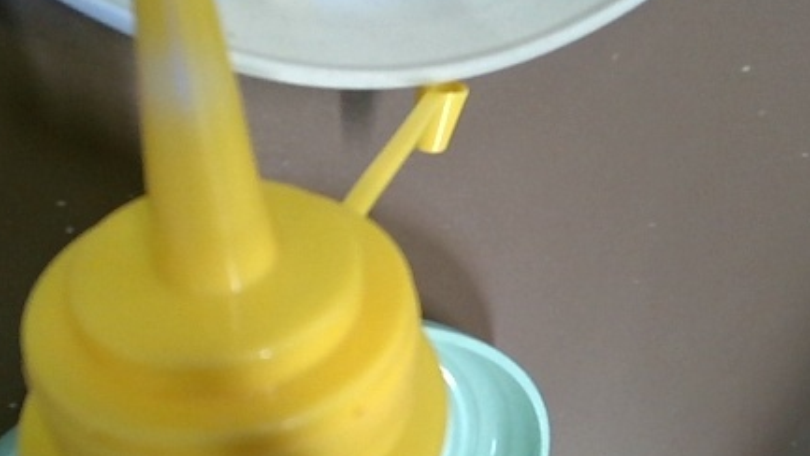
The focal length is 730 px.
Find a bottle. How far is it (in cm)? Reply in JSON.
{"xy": [231, 417], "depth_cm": 7.9}
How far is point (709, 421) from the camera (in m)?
0.353
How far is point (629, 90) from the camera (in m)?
0.194
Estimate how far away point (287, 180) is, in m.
0.166
